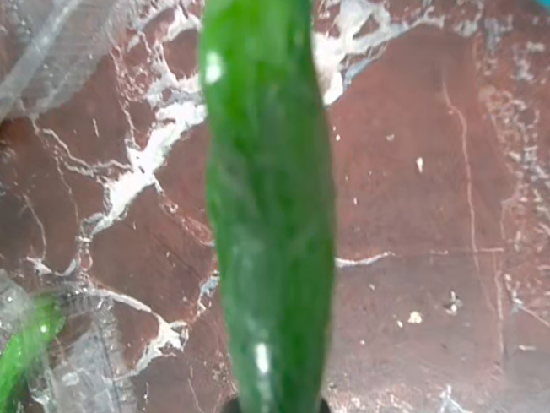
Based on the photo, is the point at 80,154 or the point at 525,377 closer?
the point at 525,377

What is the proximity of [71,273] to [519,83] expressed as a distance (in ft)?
0.78

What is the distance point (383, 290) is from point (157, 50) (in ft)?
0.47

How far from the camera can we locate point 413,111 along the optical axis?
0.668 feet

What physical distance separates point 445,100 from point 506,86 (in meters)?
0.02

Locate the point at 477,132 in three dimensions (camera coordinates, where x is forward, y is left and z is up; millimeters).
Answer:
(194, -69, 25)

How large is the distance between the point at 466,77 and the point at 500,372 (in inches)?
3.69

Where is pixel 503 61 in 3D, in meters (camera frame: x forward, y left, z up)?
(0.186, -0.076, 0.046)

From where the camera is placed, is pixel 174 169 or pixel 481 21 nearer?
pixel 481 21

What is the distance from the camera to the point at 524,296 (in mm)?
195

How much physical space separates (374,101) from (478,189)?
47 millimetres

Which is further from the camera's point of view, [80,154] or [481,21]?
[80,154]

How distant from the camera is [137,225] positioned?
280 mm

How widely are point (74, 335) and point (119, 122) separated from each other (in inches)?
4.31

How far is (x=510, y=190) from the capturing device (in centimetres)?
19.2

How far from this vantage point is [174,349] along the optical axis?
0.28 metres

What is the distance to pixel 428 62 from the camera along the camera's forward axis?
0.650 ft

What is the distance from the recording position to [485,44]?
0.19 m

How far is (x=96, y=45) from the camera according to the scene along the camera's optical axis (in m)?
0.28

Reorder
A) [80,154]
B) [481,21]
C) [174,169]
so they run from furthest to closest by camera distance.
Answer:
[80,154] → [174,169] → [481,21]

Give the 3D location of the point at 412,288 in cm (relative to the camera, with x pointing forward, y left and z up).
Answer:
(21.4, -5.0, -2.6)

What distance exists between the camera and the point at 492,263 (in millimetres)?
199

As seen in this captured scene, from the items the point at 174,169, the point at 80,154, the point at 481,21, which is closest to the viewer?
the point at 481,21
